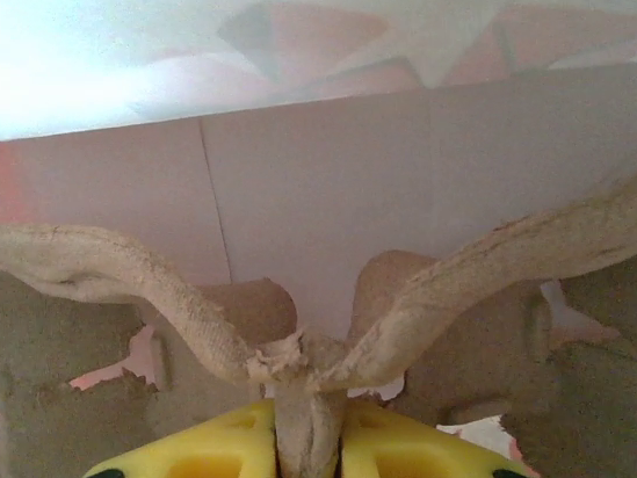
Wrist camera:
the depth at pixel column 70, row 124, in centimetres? 13.9 cm
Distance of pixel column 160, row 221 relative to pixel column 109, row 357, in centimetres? 4.8 cm
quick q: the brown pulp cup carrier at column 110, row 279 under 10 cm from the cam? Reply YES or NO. YES
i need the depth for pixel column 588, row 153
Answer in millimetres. 119 mm
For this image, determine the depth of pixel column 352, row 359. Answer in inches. 2.7 in
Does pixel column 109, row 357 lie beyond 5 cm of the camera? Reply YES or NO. YES
